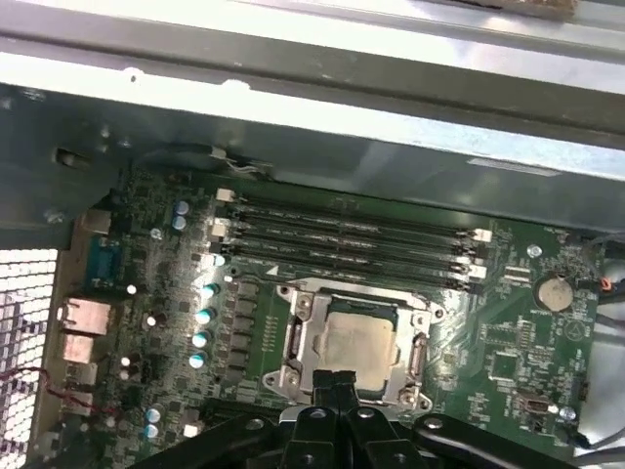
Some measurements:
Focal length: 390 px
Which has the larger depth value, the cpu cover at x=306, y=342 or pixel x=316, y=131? The cpu cover at x=306, y=342 sits farther back.
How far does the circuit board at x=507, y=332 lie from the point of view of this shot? 23.4 centimetres, roughly.
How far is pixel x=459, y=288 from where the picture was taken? Around 23.1 centimetres.
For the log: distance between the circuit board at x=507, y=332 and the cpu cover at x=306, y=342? approx 12.2 centimetres
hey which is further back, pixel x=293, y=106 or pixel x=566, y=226 That's pixel x=566, y=226.
